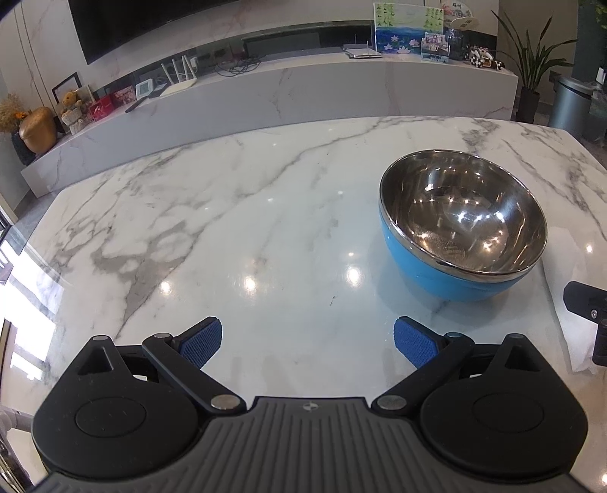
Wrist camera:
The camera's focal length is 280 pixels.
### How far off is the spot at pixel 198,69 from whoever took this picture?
1233 millimeters.

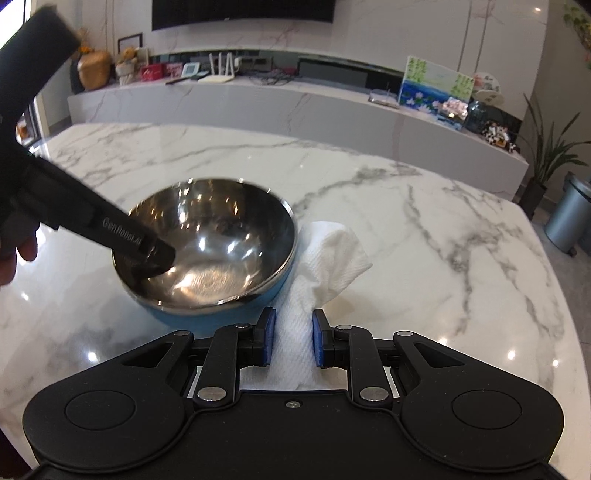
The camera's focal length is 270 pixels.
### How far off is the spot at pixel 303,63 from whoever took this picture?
1355 millimeters.

